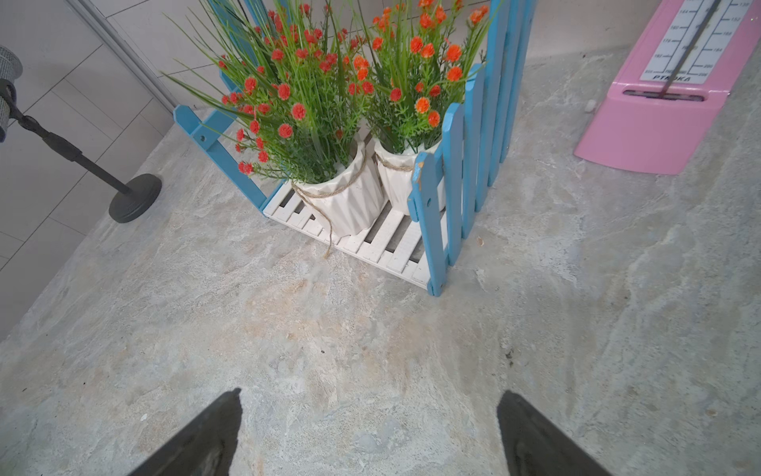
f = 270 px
Aligning the fingers with the pink metronome at (659, 108), as seen in the wrist camera, takes a vertical move of 87 mm up.
Relative to the gripper's fingertips, the white pot at (397, 179) is positioned 25 mm to the right, 25 mm up and 213 mm forward.
In the pointing direction, the distance still to close between the jaws and the pink metronome at (659, 108) is 207 mm.
